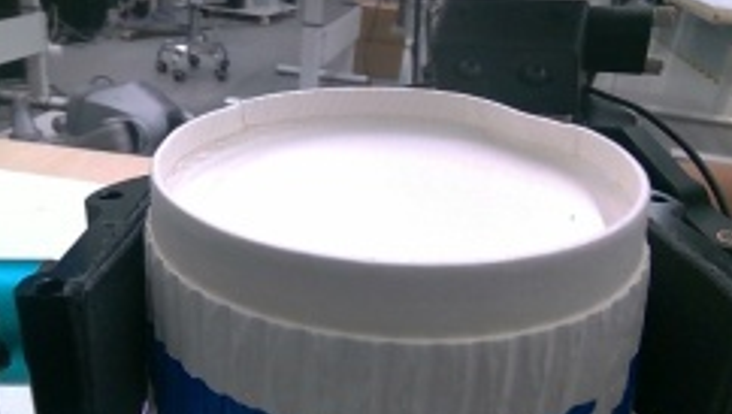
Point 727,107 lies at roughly 11.3 feet from the camera.
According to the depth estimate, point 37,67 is 8.3 feet from the camera.
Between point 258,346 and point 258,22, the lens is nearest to point 258,346.
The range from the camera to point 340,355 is 0.2 feet.
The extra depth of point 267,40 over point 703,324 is 13.2 feet.
